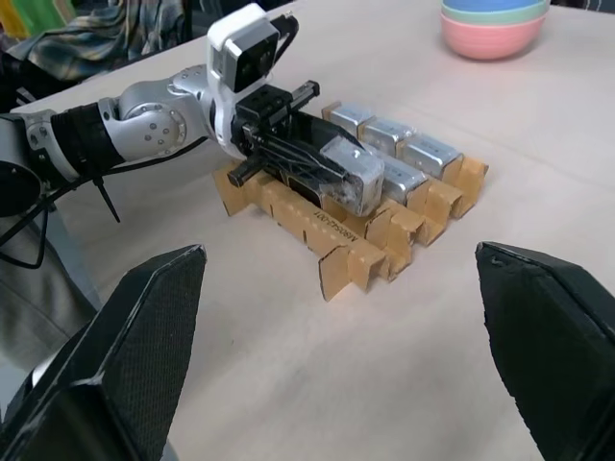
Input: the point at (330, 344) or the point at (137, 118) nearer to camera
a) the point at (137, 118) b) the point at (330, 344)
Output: b
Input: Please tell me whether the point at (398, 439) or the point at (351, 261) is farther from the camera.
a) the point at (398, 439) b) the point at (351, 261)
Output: b
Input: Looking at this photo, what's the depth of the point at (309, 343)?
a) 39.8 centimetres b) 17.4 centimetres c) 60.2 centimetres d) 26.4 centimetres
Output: d
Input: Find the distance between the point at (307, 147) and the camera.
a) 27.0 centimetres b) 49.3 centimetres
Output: a
